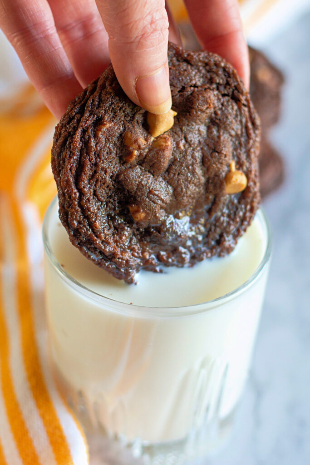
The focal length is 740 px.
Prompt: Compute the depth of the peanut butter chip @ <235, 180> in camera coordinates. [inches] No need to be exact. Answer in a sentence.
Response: Measured from the camera, the peanut butter chip @ <235, 180> is 10 inches away.

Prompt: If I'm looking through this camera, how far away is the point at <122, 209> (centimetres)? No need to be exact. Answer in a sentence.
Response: Looking through the camera, the point at <122, 209> is about 25 centimetres away.

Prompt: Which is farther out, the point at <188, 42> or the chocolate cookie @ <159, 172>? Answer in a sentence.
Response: Comparing the chocolate cookie @ <159, 172> and the point at <188, 42>, the more distant object is the point at <188, 42>.

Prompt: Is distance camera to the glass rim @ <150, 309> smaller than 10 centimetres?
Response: No.

